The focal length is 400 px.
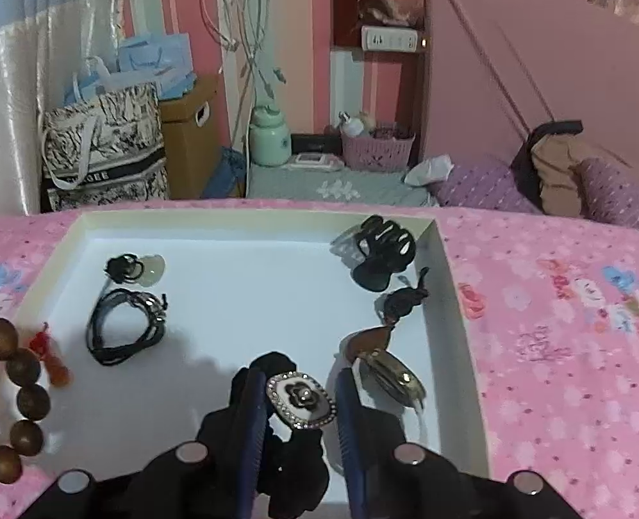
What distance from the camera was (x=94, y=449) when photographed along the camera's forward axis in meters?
0.20

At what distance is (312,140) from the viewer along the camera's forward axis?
1.09m

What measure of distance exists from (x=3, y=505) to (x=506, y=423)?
1.119 feet

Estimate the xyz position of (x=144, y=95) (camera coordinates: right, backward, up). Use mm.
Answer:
(-332, -661, 321)

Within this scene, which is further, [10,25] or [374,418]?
[10,25]

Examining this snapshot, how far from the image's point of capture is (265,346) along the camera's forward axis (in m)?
0.27

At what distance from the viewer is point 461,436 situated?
209 millimetres

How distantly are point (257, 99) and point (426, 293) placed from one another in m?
0.90

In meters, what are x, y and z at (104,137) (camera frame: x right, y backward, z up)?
(-0.397, -0.636, 0.233)

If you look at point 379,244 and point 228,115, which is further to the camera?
point 228,115

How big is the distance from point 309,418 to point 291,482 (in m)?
0.02

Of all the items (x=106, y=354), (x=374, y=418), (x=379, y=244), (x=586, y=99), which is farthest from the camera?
(x=586, y=99)

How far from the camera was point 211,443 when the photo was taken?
0.08 meters

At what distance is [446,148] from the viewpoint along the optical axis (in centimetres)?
96.3

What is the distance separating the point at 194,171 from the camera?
904mm

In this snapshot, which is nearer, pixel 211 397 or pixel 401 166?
pixel 211 397

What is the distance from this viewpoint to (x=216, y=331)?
0.28 metres

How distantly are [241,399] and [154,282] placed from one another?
23.8 cm

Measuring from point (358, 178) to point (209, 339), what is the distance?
0.81 meters

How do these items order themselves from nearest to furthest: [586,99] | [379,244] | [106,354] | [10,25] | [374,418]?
1. [374,418]
2. [106,354]
3. [379,244]
4. [10,25]
5. [586,99]

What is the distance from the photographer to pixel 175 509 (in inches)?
2.32

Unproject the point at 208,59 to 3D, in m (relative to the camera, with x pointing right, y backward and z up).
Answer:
(-0.294, -0.947, 0.548)

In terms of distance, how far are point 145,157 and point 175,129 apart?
0.427 feet
